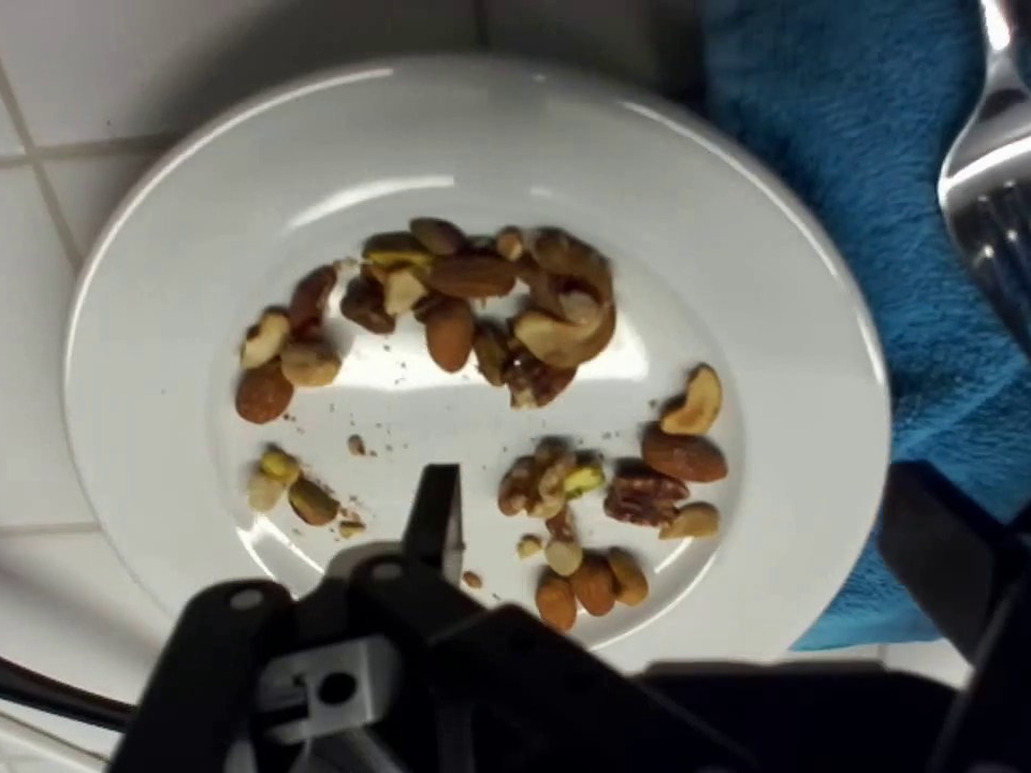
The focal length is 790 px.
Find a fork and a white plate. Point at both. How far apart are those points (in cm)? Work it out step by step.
Fork: pixel (1016, 213), depth ≈ 17.6 cm
White plate: pixel (491, 143), depth ≈ 16.2 cm
Gap in the image plane ≈ 11.7 cm
Depth gap = 17.6 − 16.2 = 1.4 cm
Total distance = √(gap in the image plane² + depth gap²) = √(11.7² + 1.4²) = 11.8 cm
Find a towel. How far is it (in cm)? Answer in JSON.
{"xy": [844, 78], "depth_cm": 16.3}
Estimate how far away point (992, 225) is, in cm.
17.8
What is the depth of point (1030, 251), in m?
0.180
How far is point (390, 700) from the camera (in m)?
0.116
